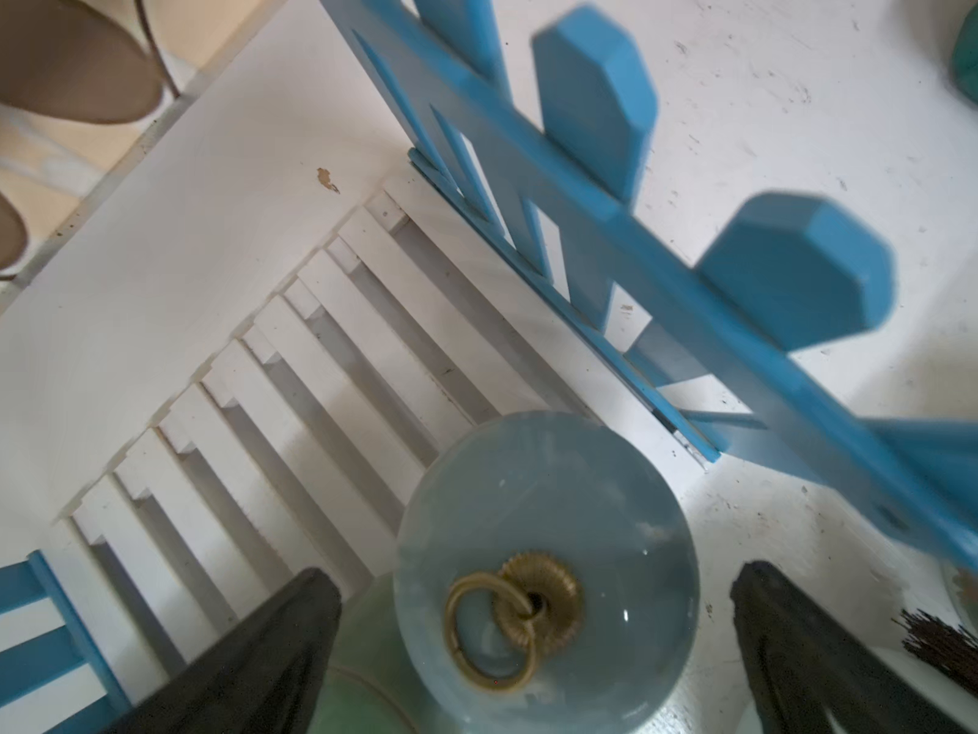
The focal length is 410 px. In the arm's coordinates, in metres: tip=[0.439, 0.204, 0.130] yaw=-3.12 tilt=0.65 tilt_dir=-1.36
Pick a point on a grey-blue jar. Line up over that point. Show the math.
Grey-blue jar: pixel (554, 483)
Going straight down, the gripper lands at: (530, 593)
Offset right in the image ≈ 0.005 m
Offset up in the image ≈ 0.023 m
Image right, in the arm's axes = (cos(yaw), sin(yaw)) = (cos(-3.12), sin(-3.12)) = (-1.000, -0.022)
Image up, in the arm's axes = (-sin(yaw), cos(yaw)) = (0.022, -1.000)
Move = offset right * image right + offset up * image up = 0.005 * (-1.000, -0.022) + 0.023 * (0.022, -1.000) = (-0.004, -0.023) m
New position = tip + move = (0.439, 0.204) + (-0.004, -0.023) = (0.435, 0.181) m
Distance to move = sqrt((-0.004)^2 + (-0.023)^2) = 0.023 m
Already lined up (within 0.02 m)? 0.023 >= 0.02, so no
